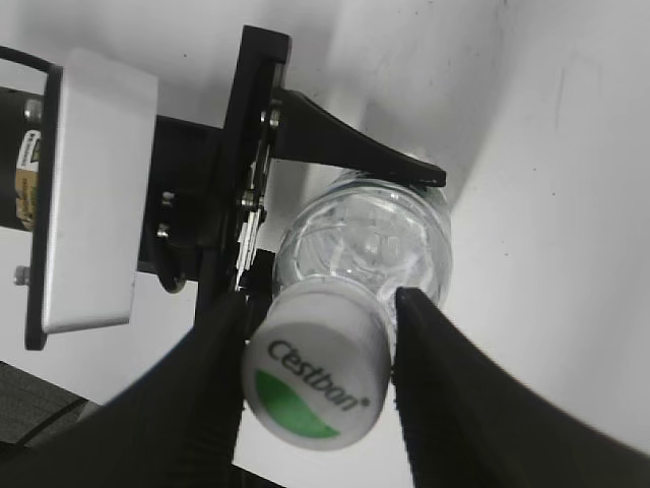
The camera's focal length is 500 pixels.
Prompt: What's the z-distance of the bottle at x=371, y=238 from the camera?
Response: Its depth is about 6.2 in.

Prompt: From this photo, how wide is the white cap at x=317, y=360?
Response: Something like 1.2 in.

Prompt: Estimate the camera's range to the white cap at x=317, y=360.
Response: Its depth is about 4.0 in.

